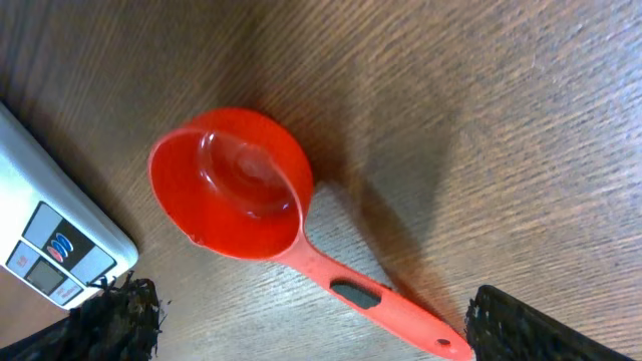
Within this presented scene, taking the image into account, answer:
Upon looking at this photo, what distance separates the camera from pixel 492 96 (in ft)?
0.31

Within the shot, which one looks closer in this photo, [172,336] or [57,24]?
[57,24]

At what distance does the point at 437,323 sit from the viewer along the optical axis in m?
0.14

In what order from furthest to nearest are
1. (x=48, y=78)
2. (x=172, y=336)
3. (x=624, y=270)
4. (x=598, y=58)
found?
(x=172, y=336) → (x=48, y=78) → (x=624, y=270) → (x=598, y=58)

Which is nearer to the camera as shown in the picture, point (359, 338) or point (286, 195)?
point (286, 195)

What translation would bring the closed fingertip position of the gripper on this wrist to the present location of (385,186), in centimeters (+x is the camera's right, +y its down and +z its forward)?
(2.5, -3.3, 2.6)

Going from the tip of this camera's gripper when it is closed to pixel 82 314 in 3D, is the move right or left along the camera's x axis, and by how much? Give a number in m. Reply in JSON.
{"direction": "left", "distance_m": 0.050}

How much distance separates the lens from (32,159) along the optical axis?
18.7cm

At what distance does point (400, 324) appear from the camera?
0.14m

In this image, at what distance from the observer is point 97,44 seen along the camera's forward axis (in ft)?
0.48

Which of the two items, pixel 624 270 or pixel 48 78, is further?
pixel 48 78

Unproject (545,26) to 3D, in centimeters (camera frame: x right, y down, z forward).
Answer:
(5.8, -3.9, 8.2)

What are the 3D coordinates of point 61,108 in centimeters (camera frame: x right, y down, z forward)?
(-14.1, -3.9, 17.7)

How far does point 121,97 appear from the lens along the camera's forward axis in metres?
0.15

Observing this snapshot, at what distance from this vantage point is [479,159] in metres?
0.10

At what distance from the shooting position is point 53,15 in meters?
0.15

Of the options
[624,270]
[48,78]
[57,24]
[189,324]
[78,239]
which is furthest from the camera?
[189,324]

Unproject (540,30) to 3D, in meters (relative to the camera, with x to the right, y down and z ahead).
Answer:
(0.057, -0.038, 0.083)

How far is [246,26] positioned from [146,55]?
0.174 ft

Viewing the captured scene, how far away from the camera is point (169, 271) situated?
211mm

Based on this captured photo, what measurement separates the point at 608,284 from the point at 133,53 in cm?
19.8

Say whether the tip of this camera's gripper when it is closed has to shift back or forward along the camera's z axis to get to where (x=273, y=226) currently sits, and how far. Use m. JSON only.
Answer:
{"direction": "forward", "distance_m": 0.038}

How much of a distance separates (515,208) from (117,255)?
0.21m

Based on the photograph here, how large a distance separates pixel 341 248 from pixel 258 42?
8.9 cm

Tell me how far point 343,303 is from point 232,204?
0.07 m

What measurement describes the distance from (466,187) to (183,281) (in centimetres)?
18.2

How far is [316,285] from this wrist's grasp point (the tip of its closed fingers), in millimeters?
68
